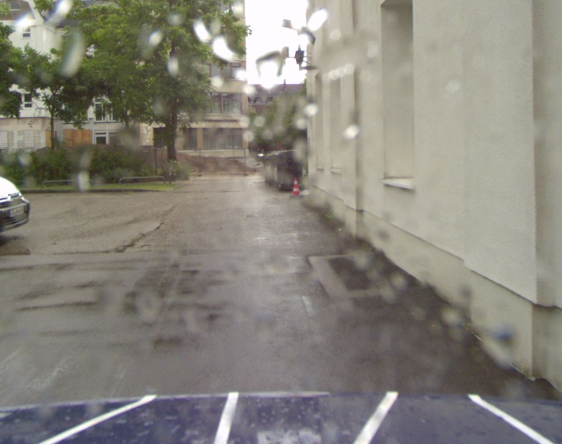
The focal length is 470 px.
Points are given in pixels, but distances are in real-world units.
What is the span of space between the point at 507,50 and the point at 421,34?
175cm

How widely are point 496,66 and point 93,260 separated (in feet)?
20.2

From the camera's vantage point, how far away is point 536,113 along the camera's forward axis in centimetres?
279

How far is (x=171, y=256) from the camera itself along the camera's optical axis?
7199mm

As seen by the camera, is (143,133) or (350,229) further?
(143,133)

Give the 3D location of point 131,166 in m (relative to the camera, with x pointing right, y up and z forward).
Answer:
(-7.66, 2.80, 23.15)

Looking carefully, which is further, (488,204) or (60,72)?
(60,72)

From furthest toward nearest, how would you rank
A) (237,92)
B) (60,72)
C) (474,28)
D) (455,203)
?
(237,92) > (60,72) > (455,203) > (474,28)

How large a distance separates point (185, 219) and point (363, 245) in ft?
16.1

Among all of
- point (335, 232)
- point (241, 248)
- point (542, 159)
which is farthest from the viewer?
point (335, 232)

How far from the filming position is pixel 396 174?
6.18 m

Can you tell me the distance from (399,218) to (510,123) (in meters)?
2.63

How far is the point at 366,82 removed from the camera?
6.70 m

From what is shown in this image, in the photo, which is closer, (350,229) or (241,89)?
(350,229)

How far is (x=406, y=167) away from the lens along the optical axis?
618cm

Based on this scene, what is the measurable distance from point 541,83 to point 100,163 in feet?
73.7

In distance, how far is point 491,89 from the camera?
321 centimetres

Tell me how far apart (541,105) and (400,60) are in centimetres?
349

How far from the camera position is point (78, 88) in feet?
71.6

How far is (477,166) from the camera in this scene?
3.48 meters

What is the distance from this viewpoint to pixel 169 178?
2445 centimetres

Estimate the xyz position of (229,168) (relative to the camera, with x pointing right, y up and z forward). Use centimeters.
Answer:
(-469, 479, 4130)

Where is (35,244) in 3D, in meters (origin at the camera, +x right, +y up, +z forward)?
(-4.48, -0.42, 8.27)
